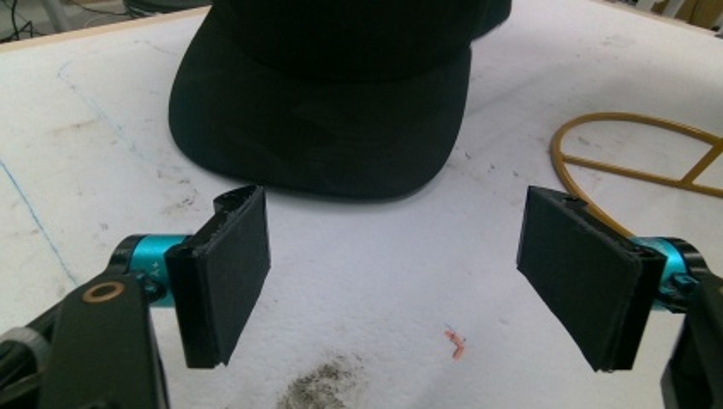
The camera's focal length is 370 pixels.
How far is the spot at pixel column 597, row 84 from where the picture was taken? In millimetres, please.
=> I'd estimate 345 mm.
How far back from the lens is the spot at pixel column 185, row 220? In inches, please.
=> I'd say 7.1 in.
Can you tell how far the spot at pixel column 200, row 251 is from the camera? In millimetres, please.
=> Looks like 67 mm.
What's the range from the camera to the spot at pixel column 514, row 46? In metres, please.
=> About 0.403 m.
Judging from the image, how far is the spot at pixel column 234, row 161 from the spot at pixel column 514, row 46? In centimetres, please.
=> It comes to 34.3 cm.
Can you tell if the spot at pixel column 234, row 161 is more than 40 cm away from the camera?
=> no
